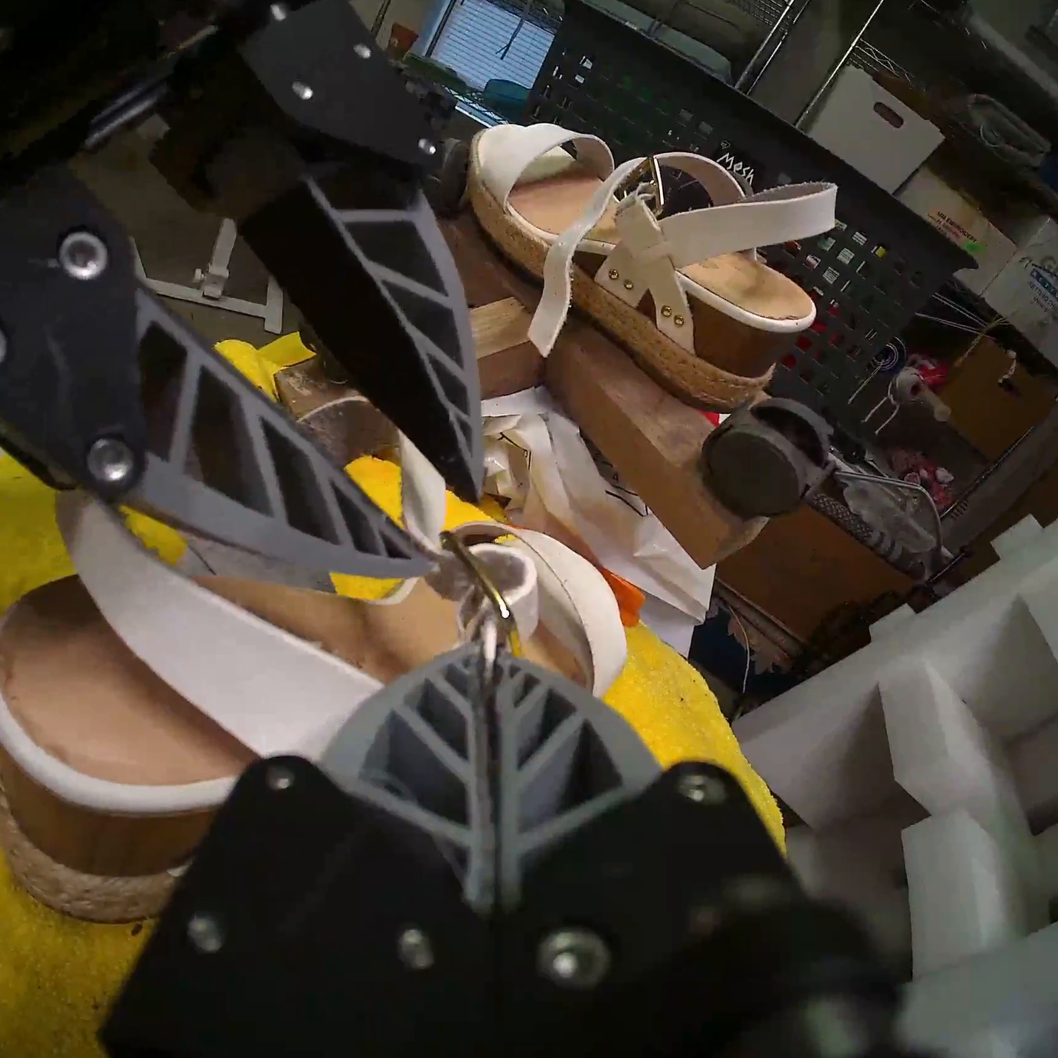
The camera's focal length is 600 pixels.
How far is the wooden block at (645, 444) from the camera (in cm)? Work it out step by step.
Real size ≈ 4.8 cm
Edge pixels: (617, 470), (688, 406)
Size in pixels = √((688 - 617)² + (470 - 406)²) = 96 px
Depth = focal length × real size / size in pixels = 600 × 4.8 / 96 = 30.0 cm
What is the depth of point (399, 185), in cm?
13.2
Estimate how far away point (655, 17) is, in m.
1.624
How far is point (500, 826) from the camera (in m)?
0.069
